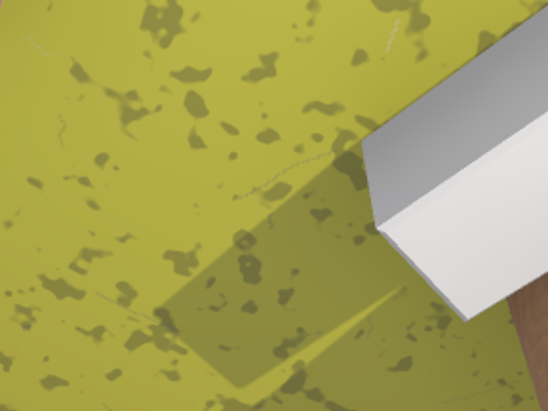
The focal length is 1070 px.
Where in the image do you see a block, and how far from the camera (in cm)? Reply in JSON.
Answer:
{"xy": [535, 151], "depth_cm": 20.6}

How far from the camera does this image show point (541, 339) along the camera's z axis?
226 mm

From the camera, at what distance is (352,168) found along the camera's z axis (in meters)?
0.25

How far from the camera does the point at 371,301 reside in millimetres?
273

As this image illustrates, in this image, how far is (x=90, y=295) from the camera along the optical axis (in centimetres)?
27.1

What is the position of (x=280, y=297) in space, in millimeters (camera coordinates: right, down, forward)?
(2, 24, 272)

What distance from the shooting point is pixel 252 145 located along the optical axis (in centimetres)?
24.9

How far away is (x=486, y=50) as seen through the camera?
0.24 m

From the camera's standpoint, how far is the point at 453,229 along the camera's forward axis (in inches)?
8.47

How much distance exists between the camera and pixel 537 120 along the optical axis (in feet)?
0.67
